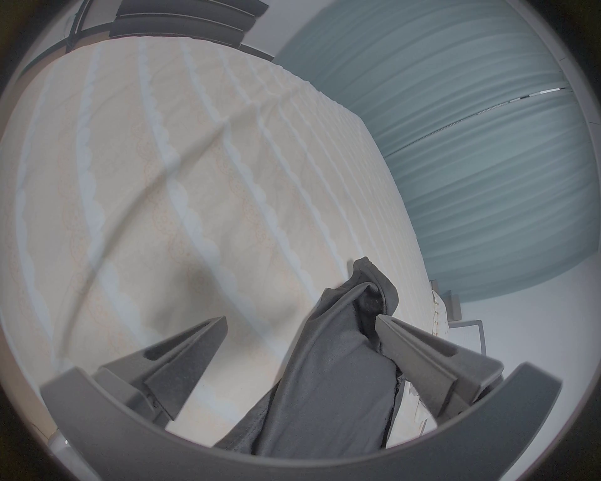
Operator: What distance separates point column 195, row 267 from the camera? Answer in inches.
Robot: 4.5 inches.
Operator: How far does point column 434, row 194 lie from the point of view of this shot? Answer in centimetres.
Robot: 104.6 centimetres.
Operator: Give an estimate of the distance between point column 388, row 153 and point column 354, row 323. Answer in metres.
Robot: 1.385 metres.
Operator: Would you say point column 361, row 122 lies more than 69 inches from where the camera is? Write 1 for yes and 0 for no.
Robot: 0
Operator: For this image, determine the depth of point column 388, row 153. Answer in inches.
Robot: 44.0 inches.
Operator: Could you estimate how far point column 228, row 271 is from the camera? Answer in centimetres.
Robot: 13.2 centimetres.
